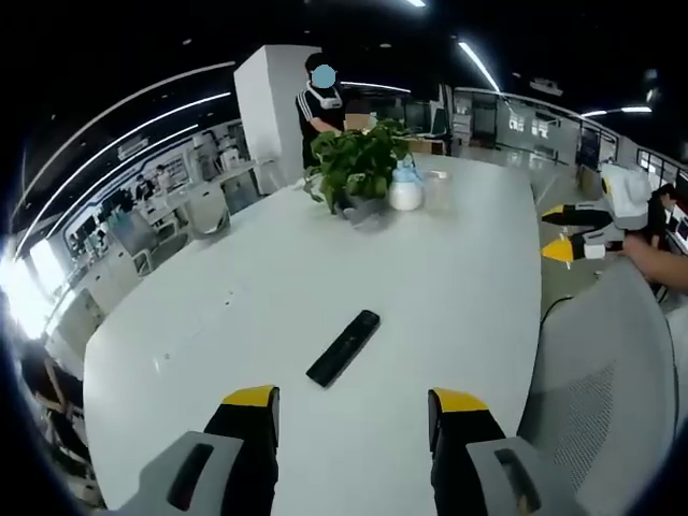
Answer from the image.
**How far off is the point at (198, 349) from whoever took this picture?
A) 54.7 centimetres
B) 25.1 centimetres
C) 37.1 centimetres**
C

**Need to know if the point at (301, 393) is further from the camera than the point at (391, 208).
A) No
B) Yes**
A

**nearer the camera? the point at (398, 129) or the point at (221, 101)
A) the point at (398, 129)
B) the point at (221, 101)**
A

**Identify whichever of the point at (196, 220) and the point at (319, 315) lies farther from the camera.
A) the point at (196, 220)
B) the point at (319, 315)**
A

